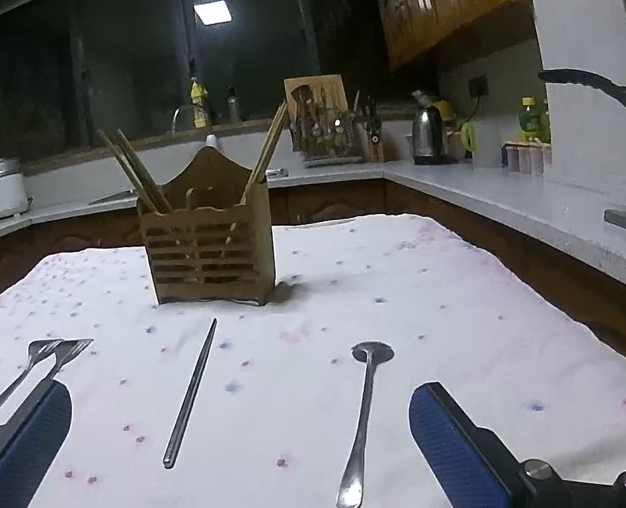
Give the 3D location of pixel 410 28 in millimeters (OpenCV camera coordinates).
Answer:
(449, -940, 1499)

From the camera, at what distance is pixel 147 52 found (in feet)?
5.967

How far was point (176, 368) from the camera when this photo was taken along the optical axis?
12.61 inches

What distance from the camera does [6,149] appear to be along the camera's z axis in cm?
179.3

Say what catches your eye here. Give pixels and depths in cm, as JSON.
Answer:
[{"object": "forks", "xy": [39, 353], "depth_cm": 34.1}, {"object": "wooden utensil holder", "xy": [208, 245], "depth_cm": 43.8}, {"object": "chopstick", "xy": [190, 394], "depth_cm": 28.2}]

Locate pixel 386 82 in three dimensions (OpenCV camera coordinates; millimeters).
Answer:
(408, -880, 1960)

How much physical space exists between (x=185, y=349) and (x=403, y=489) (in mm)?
240

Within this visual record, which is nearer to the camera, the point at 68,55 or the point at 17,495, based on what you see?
the point at 17,495

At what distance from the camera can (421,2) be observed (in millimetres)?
1300

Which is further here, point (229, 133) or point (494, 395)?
point (229, 133)

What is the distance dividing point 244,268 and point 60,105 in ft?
6.718

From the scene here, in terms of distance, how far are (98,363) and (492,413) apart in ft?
1.075

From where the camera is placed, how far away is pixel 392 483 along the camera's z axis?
189mm

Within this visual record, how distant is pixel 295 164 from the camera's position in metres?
1.825

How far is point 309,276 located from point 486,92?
4.579 feet

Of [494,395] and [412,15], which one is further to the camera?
[412,15]

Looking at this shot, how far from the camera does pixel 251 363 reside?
324 mm

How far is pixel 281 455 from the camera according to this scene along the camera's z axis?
0.219 metres
